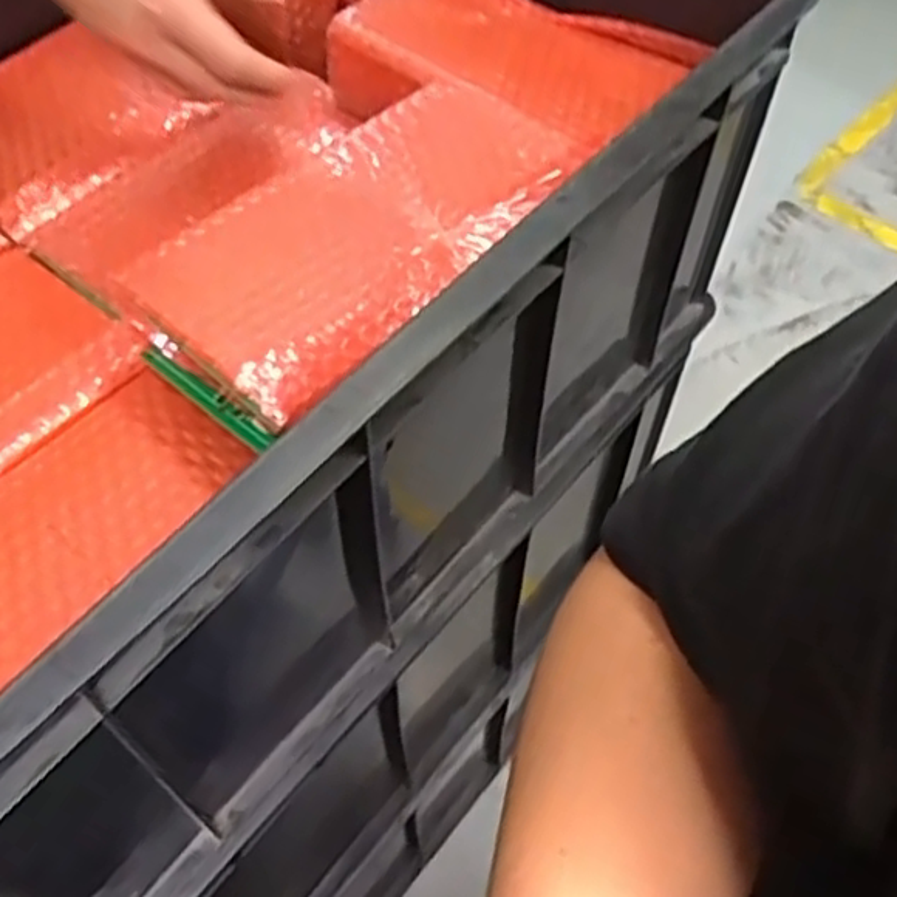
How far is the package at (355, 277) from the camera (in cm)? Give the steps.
Edge pixels: (196, 356), (495, 97)
Actual span ≈ 17.2 cm
Span in the image = √((495 - 196)² + (356 - 97)²) = 396 px
Focal length ≈ 960 px
Distance = focal length · actual span / span in the image = 960 · 17.2 / 396 = 41.7 cm
